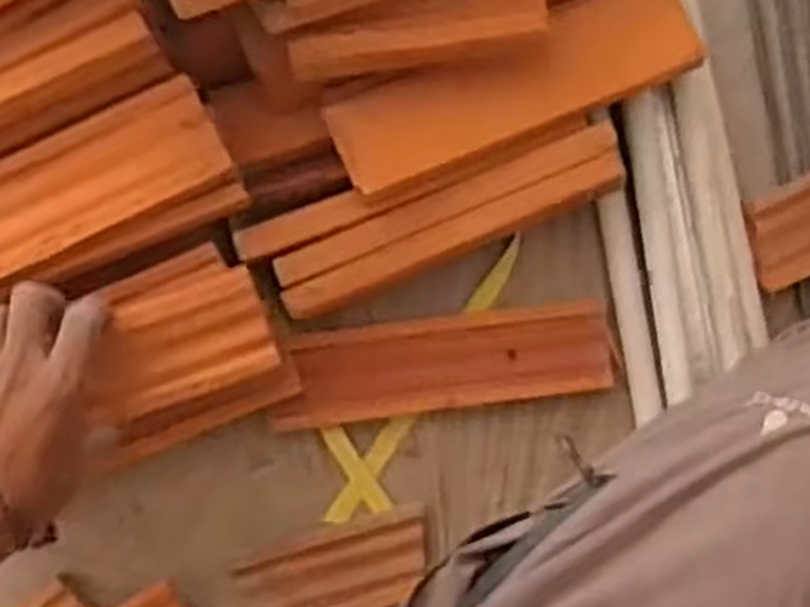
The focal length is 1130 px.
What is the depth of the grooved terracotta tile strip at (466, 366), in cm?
76.7
